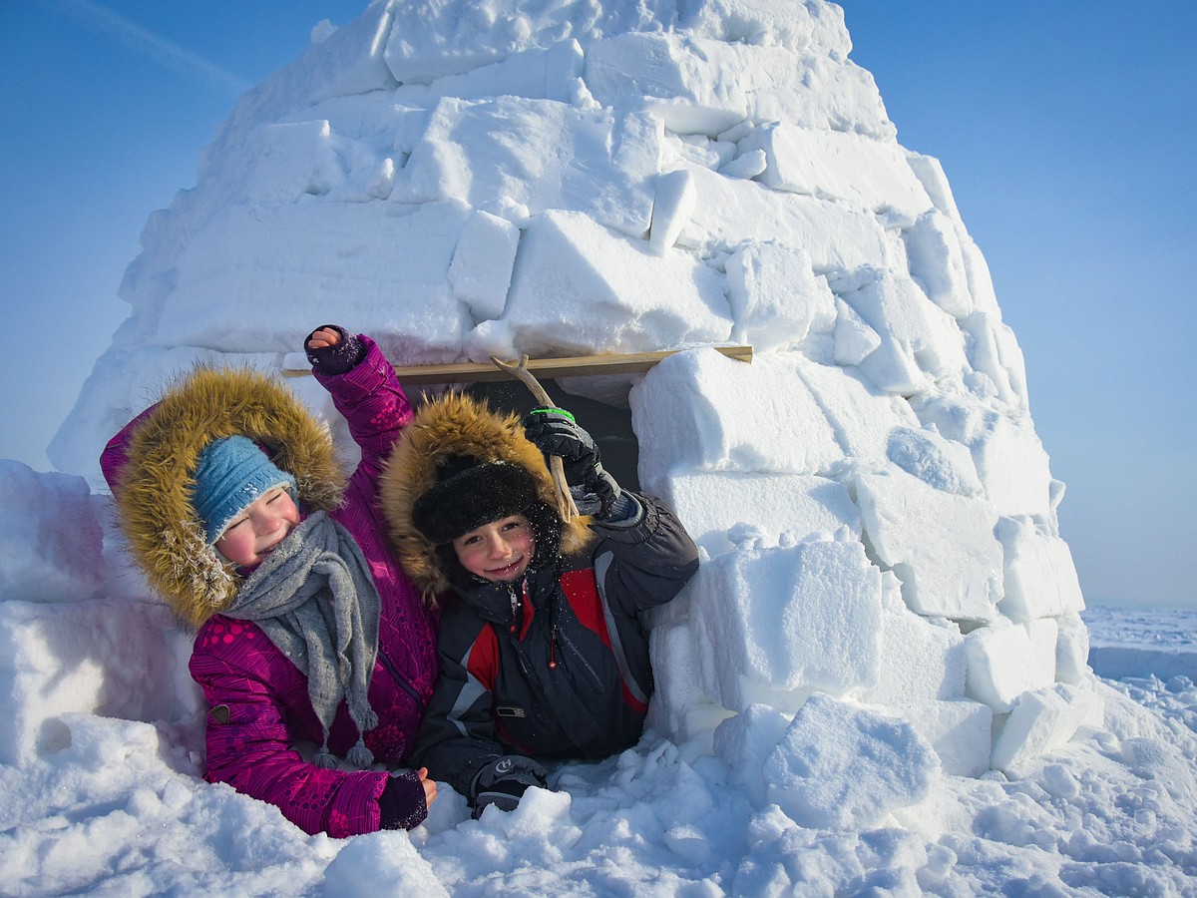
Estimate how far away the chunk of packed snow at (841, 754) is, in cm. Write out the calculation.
Edges: (764, 765), (940, 764)
True span ≈ 33.3 cm
Apparent span = √((940 − 764)² + (765 − 764)²) = 176 px
Focal length ≈ 740 px
Distance from the camera = focal length × true span ÷ apparent span = 740 × 33.3 ÷ 176 = 140.0 cm
